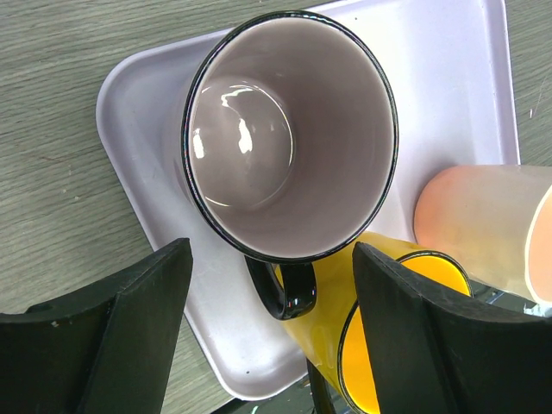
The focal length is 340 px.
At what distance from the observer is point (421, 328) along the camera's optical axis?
0.079 metres

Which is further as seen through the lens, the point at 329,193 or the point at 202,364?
the point at 202,364

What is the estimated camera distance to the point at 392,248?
0.533 ft

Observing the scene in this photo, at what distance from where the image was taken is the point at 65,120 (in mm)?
163

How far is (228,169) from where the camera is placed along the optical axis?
0.194 metres

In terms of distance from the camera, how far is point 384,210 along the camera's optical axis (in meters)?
0.254

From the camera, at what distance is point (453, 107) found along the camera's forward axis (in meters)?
0.269

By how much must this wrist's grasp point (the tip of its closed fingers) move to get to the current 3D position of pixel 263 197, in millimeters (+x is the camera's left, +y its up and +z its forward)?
(6, 23, 54)

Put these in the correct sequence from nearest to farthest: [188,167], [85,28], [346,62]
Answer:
1. [188,167]
2. [346,62]
3. [85,28]

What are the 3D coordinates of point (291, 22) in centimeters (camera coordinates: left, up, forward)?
(-0.5, 6.3, 11.5)

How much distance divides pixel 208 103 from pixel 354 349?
0.478 feet

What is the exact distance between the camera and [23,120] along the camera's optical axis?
15.6 cm

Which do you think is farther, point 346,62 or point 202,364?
point 202,364

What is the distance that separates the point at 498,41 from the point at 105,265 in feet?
1.086

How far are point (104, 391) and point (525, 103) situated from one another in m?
0.386

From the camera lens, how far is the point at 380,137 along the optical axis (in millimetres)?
145

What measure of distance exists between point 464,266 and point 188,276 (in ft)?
0.602

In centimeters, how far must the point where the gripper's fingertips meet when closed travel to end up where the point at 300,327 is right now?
5.6

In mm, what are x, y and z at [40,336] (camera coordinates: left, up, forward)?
(38, -21, 54)

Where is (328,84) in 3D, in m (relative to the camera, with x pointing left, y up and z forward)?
(-0.024, 0.058, 0.156)

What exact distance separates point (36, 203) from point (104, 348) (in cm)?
12.3

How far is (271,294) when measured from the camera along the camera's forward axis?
15.1cm

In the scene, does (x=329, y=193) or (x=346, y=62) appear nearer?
(x=346, y=62)

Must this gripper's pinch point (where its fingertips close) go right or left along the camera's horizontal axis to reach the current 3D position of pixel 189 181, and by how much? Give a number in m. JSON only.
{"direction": "left", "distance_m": 0.024}

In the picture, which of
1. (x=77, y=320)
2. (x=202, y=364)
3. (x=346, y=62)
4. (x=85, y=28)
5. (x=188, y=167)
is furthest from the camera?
(x=202, y=364)

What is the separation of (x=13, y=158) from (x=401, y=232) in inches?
9.85

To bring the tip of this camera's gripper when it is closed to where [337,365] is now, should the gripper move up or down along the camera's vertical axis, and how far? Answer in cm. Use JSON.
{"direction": "down", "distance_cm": 5.2}
